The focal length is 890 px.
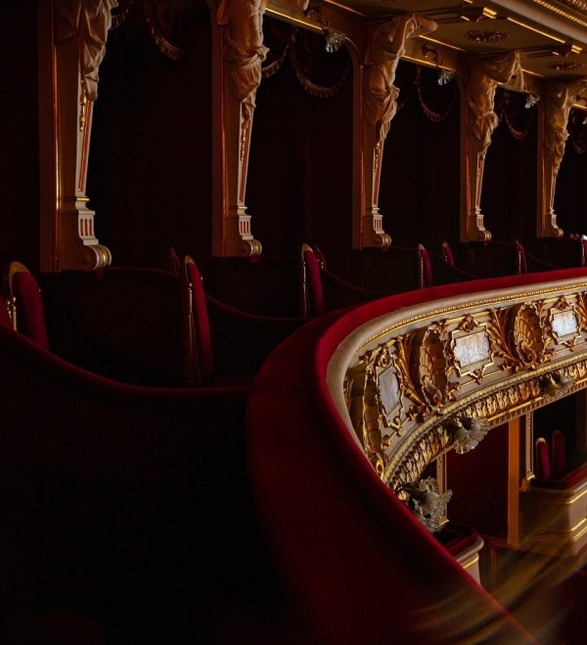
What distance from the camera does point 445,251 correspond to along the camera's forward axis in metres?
6.77

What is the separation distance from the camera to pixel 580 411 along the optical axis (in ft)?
30.8

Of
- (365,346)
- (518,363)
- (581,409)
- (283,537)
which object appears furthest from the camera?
(581,409)

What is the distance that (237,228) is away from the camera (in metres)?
5.34

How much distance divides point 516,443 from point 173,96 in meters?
4.28

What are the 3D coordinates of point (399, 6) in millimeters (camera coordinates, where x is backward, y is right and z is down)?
(-6500, 775, -2309)

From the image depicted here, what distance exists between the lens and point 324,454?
2.99 feet

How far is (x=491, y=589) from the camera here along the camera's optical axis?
735cm

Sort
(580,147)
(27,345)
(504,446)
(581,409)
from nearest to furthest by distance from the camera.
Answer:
(27,345) → (504,446) → (581,409) → (580,147)

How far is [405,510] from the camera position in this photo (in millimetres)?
750

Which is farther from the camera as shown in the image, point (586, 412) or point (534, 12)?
point (586, 412)

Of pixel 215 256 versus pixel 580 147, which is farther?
pixel 580 147

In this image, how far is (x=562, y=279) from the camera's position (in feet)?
17.1

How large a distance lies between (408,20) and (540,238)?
420 cm

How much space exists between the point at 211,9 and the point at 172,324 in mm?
2625

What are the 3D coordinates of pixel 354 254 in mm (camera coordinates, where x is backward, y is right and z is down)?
(-6898, 474, -527)

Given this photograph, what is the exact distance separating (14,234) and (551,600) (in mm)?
3368

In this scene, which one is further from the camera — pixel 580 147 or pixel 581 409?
pixel 580 147

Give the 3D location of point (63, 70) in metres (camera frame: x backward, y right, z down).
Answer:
(-4.11, -1.06, -1.16)

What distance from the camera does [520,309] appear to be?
474 centimetres

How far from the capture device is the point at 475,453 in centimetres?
770

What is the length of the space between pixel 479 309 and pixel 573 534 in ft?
14.3

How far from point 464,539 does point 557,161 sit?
6.35m
